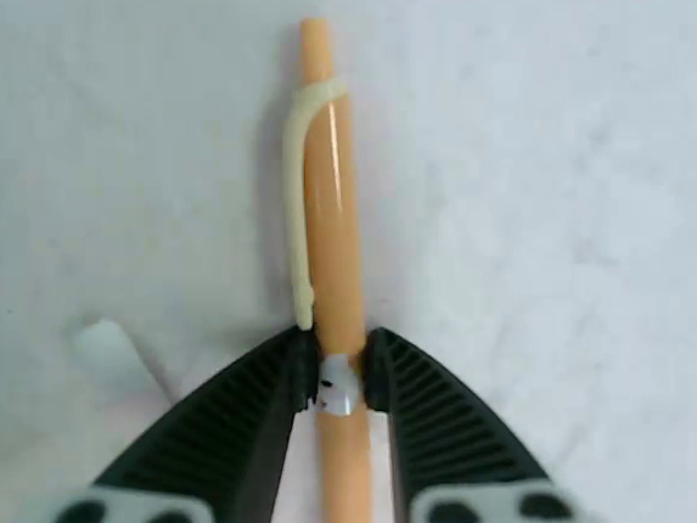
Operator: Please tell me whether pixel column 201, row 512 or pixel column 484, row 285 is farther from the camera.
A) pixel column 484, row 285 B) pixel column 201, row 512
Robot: A
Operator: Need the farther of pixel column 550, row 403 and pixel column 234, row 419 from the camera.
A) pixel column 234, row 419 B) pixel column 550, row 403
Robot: B
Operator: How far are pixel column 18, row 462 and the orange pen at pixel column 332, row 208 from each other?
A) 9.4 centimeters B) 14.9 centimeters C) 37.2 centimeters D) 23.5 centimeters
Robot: A
